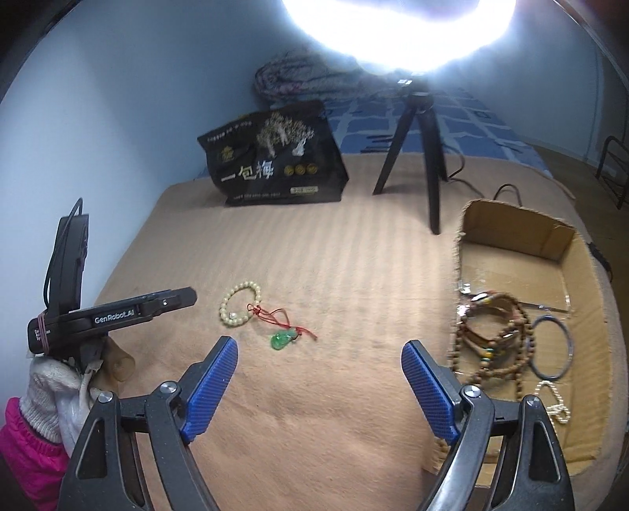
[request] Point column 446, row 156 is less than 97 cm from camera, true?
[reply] Yep.
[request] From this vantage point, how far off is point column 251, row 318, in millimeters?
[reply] Roughly 273 mm.
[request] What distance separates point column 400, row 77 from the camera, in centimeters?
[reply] Roughly 19.9 cm.
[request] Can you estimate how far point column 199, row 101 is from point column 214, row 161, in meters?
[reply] Roughly 0.499 m.
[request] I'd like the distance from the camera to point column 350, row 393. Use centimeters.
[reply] Roughly 19.6 cm.
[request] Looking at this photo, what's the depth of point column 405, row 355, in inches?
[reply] Roughly 4.3 in.
